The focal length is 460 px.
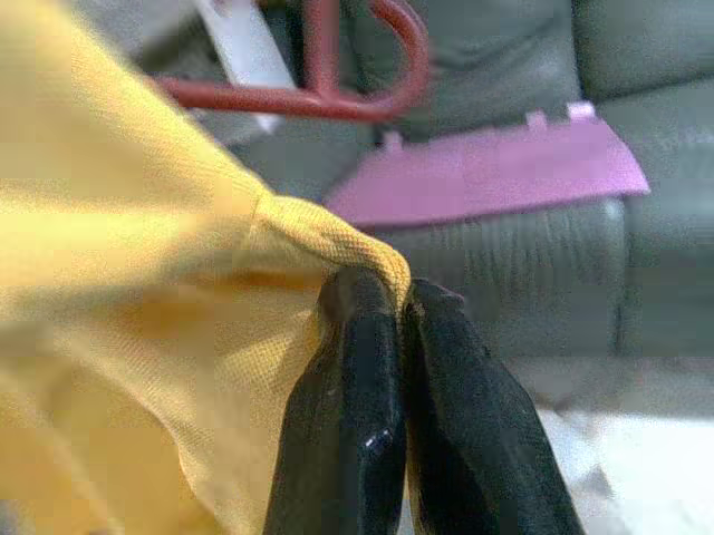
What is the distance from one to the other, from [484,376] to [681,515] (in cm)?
90.5

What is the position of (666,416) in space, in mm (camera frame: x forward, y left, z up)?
(826, -563, -279)

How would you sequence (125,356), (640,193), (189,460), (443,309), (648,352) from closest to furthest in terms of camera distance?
(443,309) → (125,356) → (189,460) → (640,193) → (648,352)

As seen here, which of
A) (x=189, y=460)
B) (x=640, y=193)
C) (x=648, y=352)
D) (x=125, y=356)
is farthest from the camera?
(x=648, y=352)

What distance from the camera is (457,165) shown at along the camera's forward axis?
0.929 metres

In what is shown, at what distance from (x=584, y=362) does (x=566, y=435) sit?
0.547ft

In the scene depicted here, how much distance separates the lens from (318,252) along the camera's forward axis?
0.299ft

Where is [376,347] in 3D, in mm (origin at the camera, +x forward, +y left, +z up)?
(68, -2, -12)

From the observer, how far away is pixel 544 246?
0.710 metres

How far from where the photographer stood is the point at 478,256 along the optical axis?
743 millimetres

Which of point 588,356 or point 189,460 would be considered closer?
point 189,460

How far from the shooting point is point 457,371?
0.215ft

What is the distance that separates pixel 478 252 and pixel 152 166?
0.697 metres

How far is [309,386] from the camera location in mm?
69

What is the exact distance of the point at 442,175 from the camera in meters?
0.907

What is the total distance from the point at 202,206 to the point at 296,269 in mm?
22

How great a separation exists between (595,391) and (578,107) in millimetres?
592

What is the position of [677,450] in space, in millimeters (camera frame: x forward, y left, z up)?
(784, -554, -325)

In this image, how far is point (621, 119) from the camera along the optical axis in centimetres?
87.5

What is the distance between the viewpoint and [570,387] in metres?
0.917

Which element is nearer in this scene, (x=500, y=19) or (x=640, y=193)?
(x=640, y=193)

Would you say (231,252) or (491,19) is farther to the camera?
(491,19)
